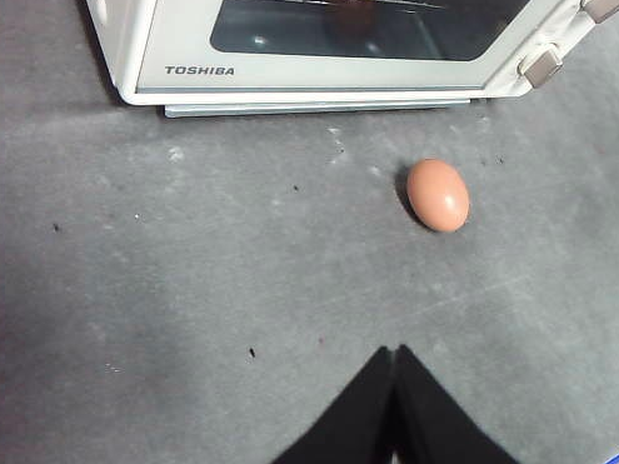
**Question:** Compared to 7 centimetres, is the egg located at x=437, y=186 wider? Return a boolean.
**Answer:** false

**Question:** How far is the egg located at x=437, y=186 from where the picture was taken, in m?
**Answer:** around 0.42 metres

